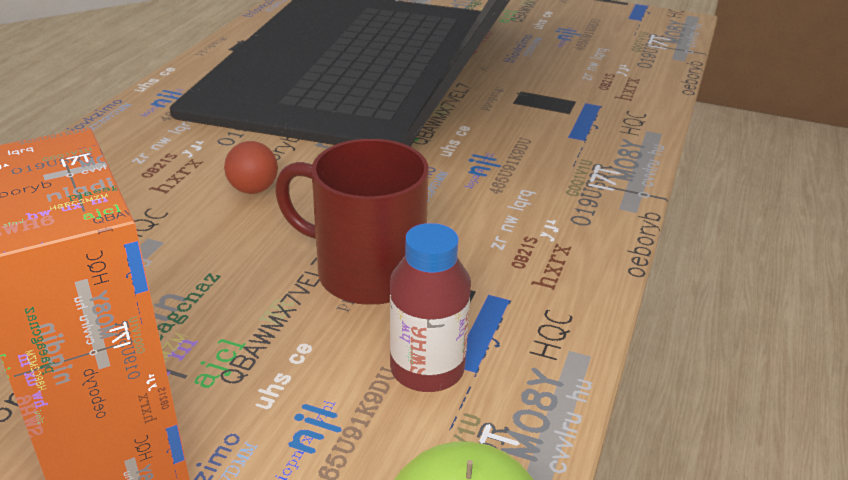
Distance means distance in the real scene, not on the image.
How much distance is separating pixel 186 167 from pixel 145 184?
0.040 m

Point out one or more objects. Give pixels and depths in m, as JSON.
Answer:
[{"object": "mug", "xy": [360, 223], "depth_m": 0.546}, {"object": "laptop", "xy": [341, 70], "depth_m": 0.865}]

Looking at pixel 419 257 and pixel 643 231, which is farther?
pixel 643 231

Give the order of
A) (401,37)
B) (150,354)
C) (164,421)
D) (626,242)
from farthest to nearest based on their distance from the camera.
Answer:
(401,37), (626,242), (164,421), (150,354)

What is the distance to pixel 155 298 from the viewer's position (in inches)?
23.06

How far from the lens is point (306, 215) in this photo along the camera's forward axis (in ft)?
2.207

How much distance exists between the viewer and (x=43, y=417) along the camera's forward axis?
0.370 meters

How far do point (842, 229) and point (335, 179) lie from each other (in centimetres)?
159.0

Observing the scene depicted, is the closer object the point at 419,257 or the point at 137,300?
the point at 137,300

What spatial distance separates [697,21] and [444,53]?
343 millimetres

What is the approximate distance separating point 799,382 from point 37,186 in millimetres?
1402

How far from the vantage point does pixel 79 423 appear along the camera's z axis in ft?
1.249

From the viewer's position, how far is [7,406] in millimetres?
502

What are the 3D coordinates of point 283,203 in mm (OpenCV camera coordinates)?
(-101, -26, 610)

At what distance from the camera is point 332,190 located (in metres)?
0.542

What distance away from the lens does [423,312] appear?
19.00 inches

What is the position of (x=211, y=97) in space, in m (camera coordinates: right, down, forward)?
(-0.203, -0.136, 0.810)

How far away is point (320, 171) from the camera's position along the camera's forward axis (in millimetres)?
580
